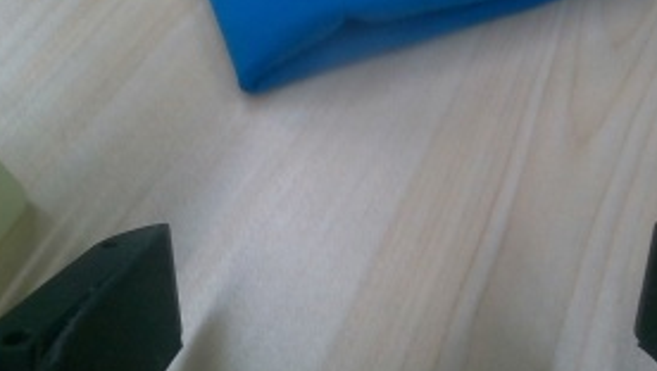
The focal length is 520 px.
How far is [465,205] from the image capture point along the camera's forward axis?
0.128 m

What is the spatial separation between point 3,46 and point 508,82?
0.469 feet

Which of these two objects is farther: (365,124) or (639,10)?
(639,10)

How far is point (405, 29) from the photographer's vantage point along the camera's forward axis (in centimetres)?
15.6

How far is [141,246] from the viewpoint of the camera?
0.081 metres

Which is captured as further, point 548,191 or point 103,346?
point 548,191

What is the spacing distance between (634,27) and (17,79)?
0.597ft

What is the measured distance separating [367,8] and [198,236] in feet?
0.230

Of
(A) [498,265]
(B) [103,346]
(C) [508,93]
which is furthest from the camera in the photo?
(C) [508,93]

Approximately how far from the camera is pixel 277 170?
0.133 meters

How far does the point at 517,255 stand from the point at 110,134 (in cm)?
10.7

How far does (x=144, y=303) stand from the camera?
0.261ft

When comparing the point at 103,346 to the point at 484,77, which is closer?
the point at 103,346

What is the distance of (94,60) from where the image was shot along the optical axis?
0.489ft

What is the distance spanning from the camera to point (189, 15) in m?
0.158

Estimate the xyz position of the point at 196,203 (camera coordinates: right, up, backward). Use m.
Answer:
(-0.032, -0.005, -0.128)

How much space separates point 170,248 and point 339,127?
0.064m

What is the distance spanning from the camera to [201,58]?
0.150m

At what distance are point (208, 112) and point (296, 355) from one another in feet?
0.225

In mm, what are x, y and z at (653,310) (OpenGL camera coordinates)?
(56, -21, -85)

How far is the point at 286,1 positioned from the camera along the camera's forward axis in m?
0.134

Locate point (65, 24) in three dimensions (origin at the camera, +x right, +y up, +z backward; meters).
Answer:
(-0.076, 0.046, -0.155)

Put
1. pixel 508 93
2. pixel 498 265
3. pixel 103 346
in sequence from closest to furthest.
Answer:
pixel 103 346, pixel 498 265, pixel 508 93
